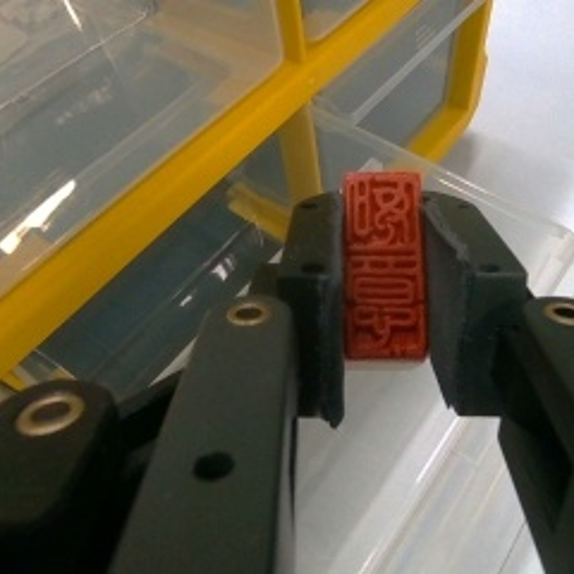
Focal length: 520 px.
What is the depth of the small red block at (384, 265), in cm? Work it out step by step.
Real size ~ 4.0 cm
Endpoints: (383, 172), (386, 357)
Size in pixels = sqrt((386 - 383)**2 + (357 - 172)**2) = 185 px
Depth = focal length * real size / size in pixels = 520 * 4.0 / 185 = 11.2 cm
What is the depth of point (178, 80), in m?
0.142
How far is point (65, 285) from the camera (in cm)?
12.5
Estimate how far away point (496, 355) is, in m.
0.087
